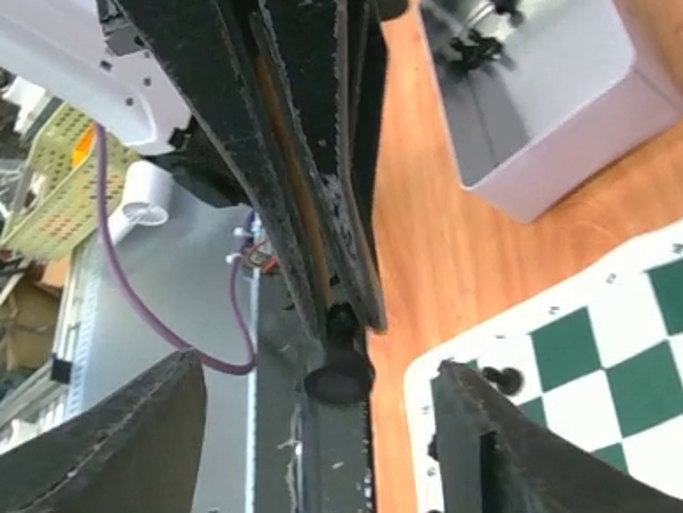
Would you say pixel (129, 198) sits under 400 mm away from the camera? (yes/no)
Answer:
No.
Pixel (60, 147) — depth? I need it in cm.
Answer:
Close to 112.6 cm.
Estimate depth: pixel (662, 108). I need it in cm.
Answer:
Depth: 38.0 cm.
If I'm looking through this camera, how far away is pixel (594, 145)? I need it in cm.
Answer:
The camera is 39.5 cm from pixel (594, 145).
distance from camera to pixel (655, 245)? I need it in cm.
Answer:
It's about 37.0 cm away.
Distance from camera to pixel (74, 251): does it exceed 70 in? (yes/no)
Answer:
No.
